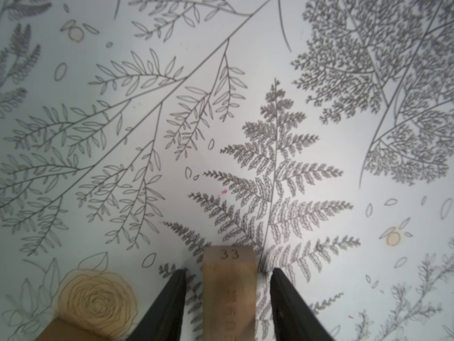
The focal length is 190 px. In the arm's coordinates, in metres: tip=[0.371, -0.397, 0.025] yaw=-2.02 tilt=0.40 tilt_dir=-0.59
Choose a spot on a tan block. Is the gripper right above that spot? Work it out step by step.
Tan block: pixel (229, 295)
Going straight down, the gripper lands at: (225, 277)
Gap right in the image ≈ 0.002 m
Gap up in the image ≈ -0.001 m
Image right, in the arm's axes = (cos(yaw), sin(yaw)) = (cos(-2.02), sin(-2.02)) = (-0.434, -0.901)
Image up, in the arm's axes = (-sin(yaw), cos(yaw)) = (0.901, -0.434)
Move = gap right × image right + gap up × image up = 0.002 × (-0.434, -0.901) + (-0.001) × (0.901, -0.434) = (-0.002, -0.001) m
New position = tip + move = (0.371, -0.397) + (-0.002, -0.001) = (0.369, -0.398) m
Distance to move = √((-0.002)² + (-0.001)²) = 0.002 m
Lined up (within 0.02 m)? 0.002 < 0.02, so yes
